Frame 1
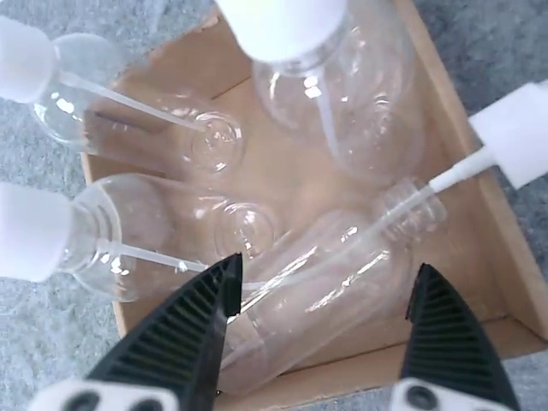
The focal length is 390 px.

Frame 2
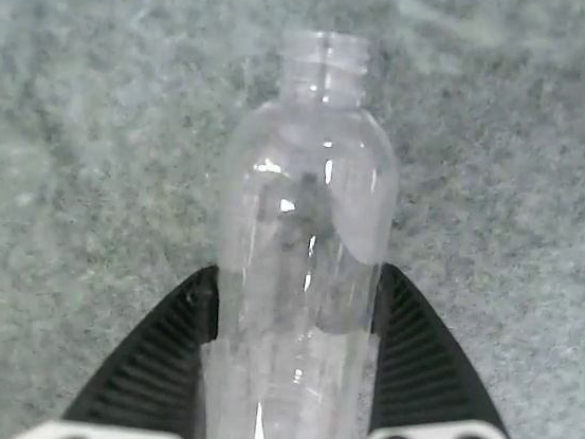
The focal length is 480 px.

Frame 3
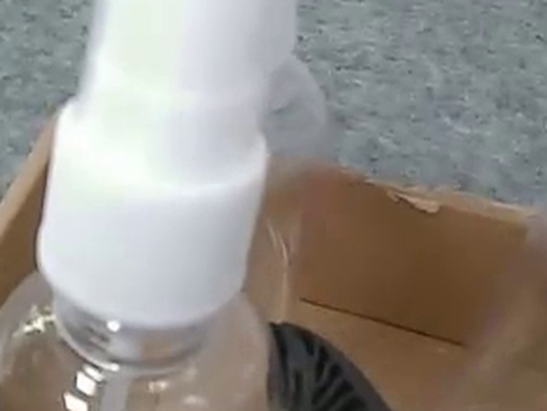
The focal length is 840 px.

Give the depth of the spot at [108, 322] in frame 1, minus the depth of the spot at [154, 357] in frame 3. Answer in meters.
0.137m.
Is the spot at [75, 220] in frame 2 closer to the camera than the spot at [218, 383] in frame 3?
No.
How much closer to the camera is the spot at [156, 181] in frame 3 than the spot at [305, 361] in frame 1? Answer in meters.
0.098m.
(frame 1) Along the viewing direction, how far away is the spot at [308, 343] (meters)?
0.185m.
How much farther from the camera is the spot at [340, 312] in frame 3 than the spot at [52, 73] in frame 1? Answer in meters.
0.133m.
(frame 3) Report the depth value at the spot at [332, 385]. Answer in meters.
0.111m.
